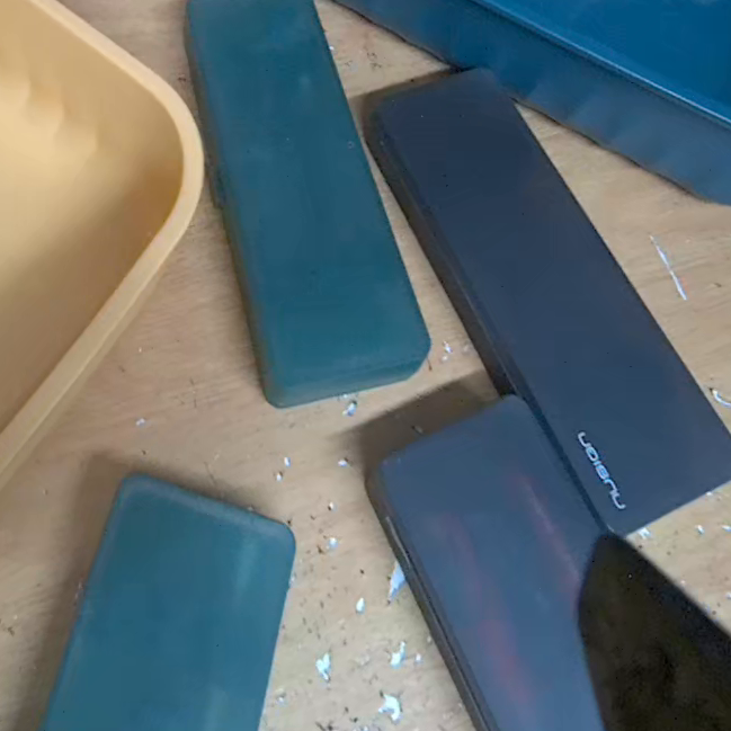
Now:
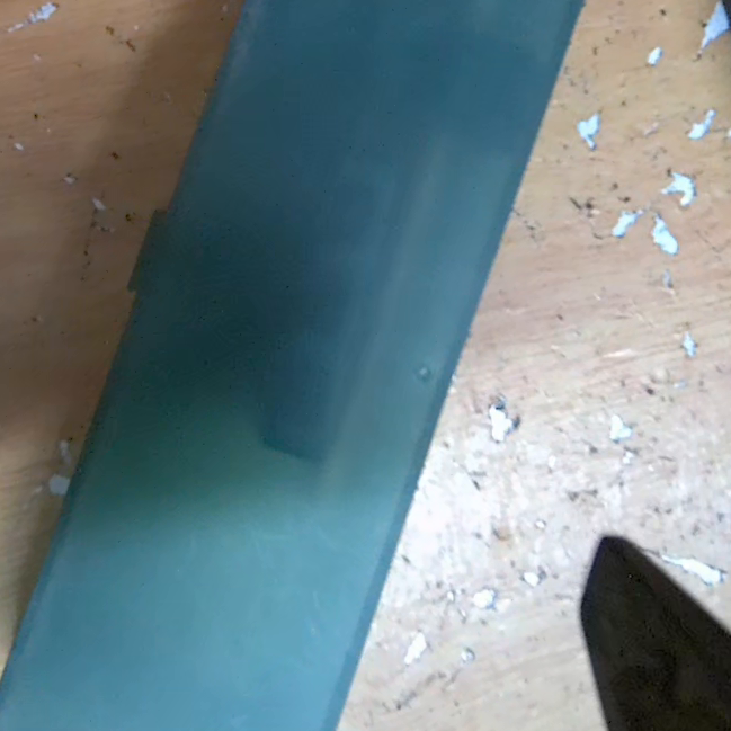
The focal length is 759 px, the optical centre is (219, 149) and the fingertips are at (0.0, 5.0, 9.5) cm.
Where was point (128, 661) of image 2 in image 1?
out of view
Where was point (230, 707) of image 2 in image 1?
out of view
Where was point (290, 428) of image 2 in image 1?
out of view
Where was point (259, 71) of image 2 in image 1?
[89, 654]
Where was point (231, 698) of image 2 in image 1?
out of view
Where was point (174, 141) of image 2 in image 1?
[35, 708]
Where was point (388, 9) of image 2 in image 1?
[172, 602]
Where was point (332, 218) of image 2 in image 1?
out of view
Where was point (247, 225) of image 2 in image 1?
out of view
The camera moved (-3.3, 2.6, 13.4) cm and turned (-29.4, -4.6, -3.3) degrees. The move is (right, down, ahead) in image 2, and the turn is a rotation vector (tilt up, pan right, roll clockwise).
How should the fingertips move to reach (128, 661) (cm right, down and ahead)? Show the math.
Same point in image 1: out of view, so can't triangulate
Depth by eye ≈ 15.2 cm
Right of the camera ≈ -1.8 cm
Down from the camera ≈ 9.6 cm
Offset = (right, down, depth) - fingertips = (-1.8, 9.6, 15.2) - (0.0, 5.0, 9.5) = (-1.8, 4.6, 5.7) cm
If I closed now, would that point be between the fingertips? no
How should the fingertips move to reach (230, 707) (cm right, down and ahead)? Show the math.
Same point in image 1: out of view, so can't triangulate
Depth by eye ≈ 15.2 cm
Right of the camera ≈ 0.2 cm
Down from the camera ≈ 10.5 cm
Offset = (right, down, depth) - fingertips = (0.2, 10.5, 15.2) - (0.0, 5.0, 9.5) = (0.2, 5.5, 5.7) cm
If I closed now, would that point be between the fingertips? no
